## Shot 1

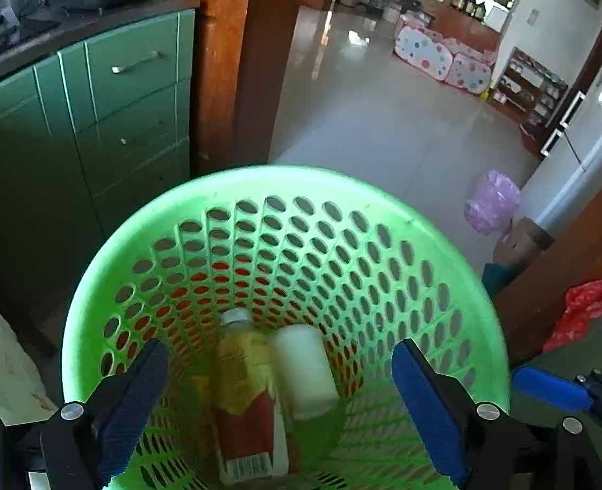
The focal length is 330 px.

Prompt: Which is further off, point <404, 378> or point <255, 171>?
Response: Point <255, 171>

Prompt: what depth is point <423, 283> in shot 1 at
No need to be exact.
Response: 10 inches

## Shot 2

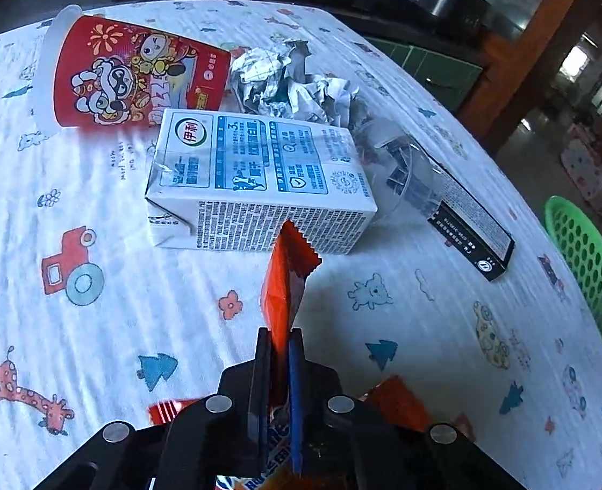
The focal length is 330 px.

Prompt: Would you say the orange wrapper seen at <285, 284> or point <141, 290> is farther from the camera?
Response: Point <141, 290>

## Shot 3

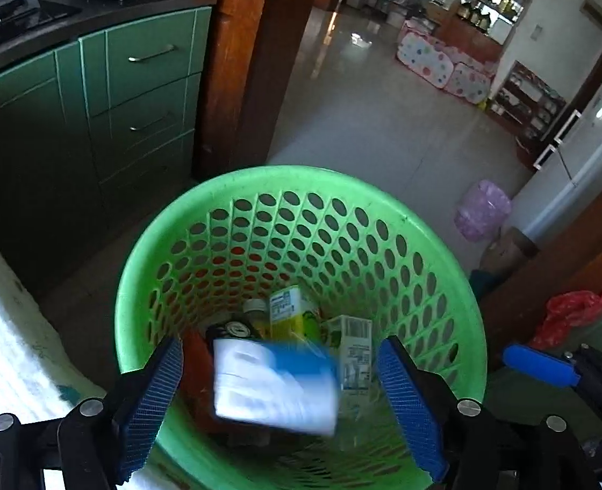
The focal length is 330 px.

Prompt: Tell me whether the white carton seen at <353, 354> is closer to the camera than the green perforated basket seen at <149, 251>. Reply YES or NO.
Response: NO

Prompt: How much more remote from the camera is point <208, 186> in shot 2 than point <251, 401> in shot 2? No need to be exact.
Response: 2 inches

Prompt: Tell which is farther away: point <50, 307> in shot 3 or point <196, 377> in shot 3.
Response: Point <50, 307> in shot 3

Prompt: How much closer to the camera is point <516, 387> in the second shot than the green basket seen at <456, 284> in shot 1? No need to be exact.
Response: 2 inches

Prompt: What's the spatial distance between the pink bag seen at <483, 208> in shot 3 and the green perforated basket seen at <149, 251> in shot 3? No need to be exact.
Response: 64 inches

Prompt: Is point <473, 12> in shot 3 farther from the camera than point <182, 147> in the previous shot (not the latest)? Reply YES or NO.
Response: YES

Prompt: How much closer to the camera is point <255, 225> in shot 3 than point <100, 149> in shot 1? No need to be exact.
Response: 15 inches

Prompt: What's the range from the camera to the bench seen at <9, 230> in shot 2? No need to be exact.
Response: 5 inches

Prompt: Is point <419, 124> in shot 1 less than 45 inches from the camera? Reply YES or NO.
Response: NO

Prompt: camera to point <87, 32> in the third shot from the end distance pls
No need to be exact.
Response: 18 inches

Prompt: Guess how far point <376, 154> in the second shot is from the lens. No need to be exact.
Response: 10 inches

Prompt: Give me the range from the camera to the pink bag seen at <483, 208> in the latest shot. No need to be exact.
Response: 58 inches

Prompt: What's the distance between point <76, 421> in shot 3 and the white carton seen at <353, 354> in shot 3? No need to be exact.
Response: 11 inches

